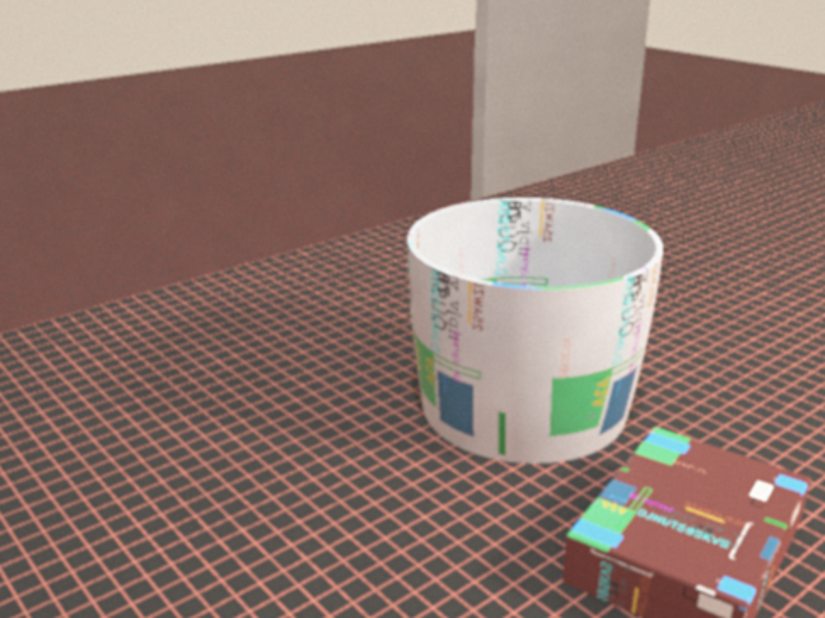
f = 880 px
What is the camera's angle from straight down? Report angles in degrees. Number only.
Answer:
65
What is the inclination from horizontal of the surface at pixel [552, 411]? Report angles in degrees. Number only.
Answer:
84
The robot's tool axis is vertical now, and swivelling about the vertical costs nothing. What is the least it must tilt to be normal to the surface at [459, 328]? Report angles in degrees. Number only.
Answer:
88
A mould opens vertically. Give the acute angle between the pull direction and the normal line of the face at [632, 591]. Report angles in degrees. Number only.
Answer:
90
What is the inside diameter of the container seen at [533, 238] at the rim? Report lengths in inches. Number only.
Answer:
4.6
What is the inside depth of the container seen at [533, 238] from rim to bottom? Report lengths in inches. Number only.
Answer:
3.6
